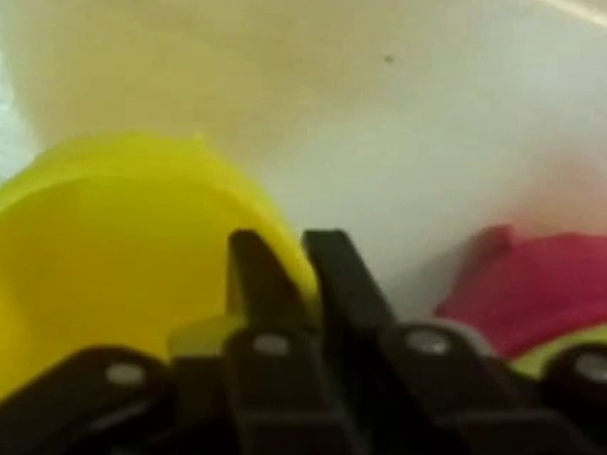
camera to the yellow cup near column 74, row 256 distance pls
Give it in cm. 18.3cm
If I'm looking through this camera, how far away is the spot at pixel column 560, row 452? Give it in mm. 107mm
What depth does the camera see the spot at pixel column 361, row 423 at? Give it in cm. 14.5cm
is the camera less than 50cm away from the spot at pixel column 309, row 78 yes
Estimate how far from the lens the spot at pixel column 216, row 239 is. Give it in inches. 7.3in
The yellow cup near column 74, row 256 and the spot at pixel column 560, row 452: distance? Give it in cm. 10.1cm
